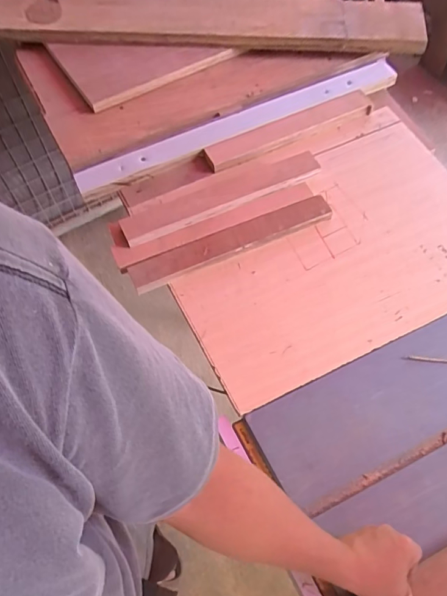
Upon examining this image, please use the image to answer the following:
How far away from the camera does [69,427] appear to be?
182 millimetres

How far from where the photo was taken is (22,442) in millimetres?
153

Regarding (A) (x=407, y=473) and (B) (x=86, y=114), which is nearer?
(A) (x=407, y=473)

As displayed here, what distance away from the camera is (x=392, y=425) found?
0.58 meters

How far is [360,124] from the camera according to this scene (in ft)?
2.86

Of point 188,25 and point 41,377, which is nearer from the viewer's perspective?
point 41,377

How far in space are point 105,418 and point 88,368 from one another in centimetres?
3.3

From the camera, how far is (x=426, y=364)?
619 mm

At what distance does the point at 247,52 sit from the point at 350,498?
2.811 feet

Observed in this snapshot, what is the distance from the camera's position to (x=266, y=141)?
33.10 inches

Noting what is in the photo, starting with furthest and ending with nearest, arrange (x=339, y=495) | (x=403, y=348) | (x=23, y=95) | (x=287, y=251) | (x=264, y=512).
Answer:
(x=23, y=95)
(x=287, y=251)
(x=403, y=348)
(x=339, y=495)
(x=264, y=512)

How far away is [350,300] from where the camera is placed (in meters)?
0.69

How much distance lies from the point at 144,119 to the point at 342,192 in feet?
1.33

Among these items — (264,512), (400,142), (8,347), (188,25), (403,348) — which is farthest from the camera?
(188,25)

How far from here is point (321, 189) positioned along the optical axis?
0.79 metres

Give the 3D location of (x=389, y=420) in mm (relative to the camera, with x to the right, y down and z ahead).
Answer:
(241, 183, 579)

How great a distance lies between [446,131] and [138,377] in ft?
6.62

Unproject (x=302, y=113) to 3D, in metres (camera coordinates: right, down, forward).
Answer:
(0.150, -0.317, 0.873)

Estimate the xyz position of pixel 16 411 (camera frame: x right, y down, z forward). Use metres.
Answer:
(-0.071, 0.041, 0.146)

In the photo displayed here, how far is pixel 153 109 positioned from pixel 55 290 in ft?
2.74

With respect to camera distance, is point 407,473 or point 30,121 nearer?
point 407,473

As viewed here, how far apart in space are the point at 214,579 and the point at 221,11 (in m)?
1.39

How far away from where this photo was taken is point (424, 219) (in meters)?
0.76
